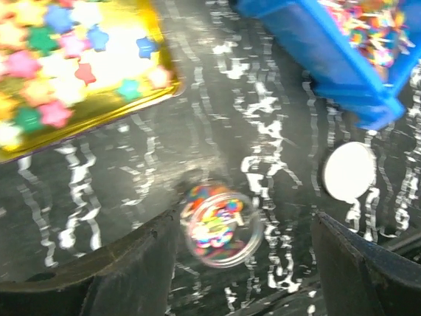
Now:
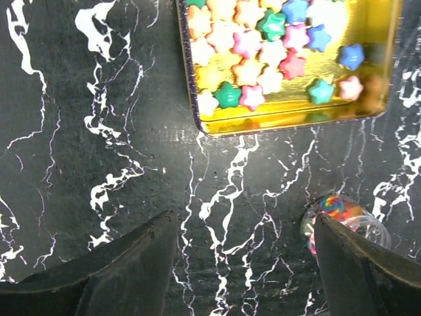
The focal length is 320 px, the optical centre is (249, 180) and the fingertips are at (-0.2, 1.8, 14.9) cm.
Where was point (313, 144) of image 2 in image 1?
[153, 141]
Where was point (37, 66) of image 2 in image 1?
out of view
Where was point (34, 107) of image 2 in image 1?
out of view
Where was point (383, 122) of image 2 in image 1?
[217, 99]
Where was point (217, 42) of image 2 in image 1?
out of view
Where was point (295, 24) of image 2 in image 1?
[65, 33]
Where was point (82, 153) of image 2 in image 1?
out of view
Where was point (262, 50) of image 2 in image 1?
[40, 66]
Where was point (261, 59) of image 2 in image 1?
[43, 75]
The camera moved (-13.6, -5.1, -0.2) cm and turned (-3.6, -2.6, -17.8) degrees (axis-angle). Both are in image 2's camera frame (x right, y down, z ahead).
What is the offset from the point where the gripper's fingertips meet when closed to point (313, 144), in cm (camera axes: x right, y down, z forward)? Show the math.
Same point in image 1: (153, 141)
Lens distortion: small
Without the rotation = (153, 141) rotated by (3.6, 2.6, 17.8) degrees = (187, 96)
Parallax in x = 187 - 313 = -126 px
Pixels from centre = 187 - 249 = -62 px
Depth = (focal length · move right - pixels from centre · move ahead) / parallax = (320 · (-13.6) - (-62) · (-0.2)) / (-126) = (-4352 - 12.4) / (-126) = -4364.4 / (-126) = 34.6 cm
Right of the camera = (x - centre x) · depth / focal length = (313 - 249) · 34.6 / 320 = 6.9 cm
Down from the camera = (y - centre y) · depth / focal length = (144 - 180) · 34.6 / 320 = -3.9 cm
Offset = (right, down, depth) - fingertips = (6.9, -3.9, 34.6) - (-0.2, 1.8, 14.9) = (7.1, -5.7, 19.7) cm
If I closed now, would that point be between the fingertips? no
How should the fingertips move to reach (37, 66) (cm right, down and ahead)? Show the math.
Same point in image 1: out of view, so can't triangulate
Depth by eye ≈ 24.8 cm
Right of the camera ≈ -16.7 cm
Down from the camera ≈ -9.0 cm
Offset = (right, down, depth) - fingertips = (-16.7, -9.0, 24.8) - (-0.2, 1.8, 14.9) = (-16.5, -10.8, 9.9) cm
If I closed now, would that point be between the fingertips? no
